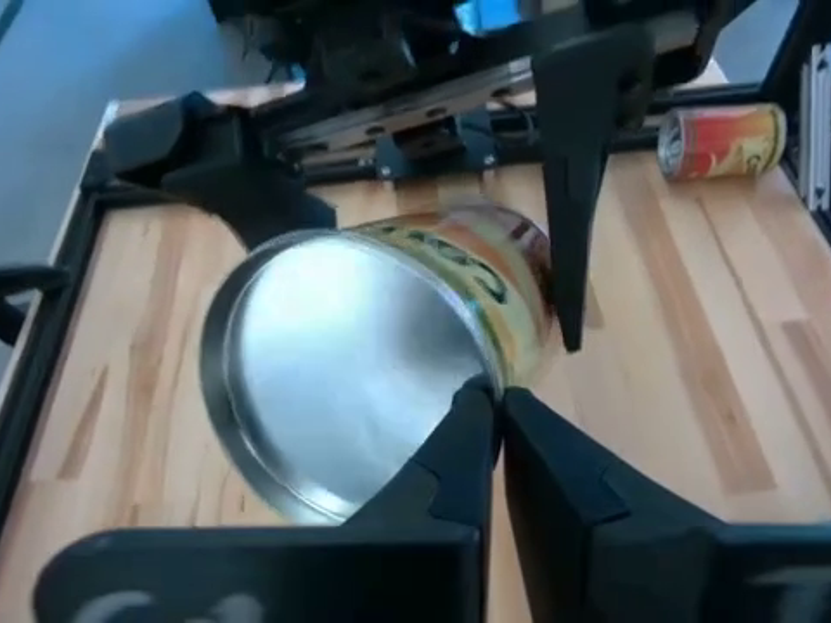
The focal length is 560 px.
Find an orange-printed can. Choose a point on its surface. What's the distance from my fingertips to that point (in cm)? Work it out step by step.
Where the fingertips would meet: at (495, 415), depth ≈ 11.0 cm
Orange-printed can: at (717, 141), depth ≈ 54.1 cm
Ahead = object depth − fingertip depth = 54.1 − 11.0 = 43.1 cm
Right of the fingertips ≈ 25.6 cm
Down from the fingertips ≈ -19.1 cm
Distance = √(ahead² + right² + down²) = √(43.1² + 25.6² + (-19.1)²) = 53.6 cm
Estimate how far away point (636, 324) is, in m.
0.49
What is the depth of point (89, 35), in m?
2.43
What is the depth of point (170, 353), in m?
0.50
